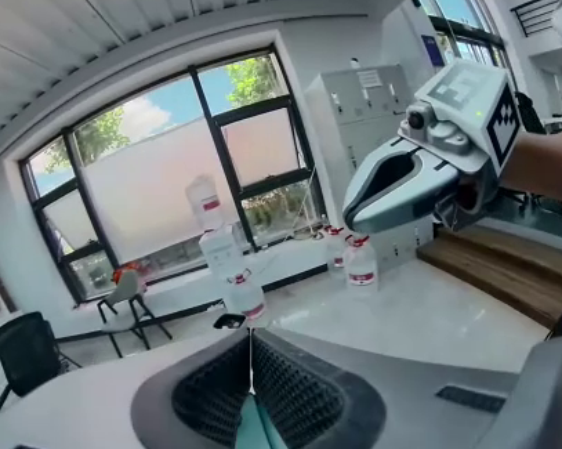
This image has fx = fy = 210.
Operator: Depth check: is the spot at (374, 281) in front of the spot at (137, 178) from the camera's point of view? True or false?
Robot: True.
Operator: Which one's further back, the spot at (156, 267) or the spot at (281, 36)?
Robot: spot at (156, 267)
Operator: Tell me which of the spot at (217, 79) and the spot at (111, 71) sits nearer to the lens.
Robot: spot at (111, 71)
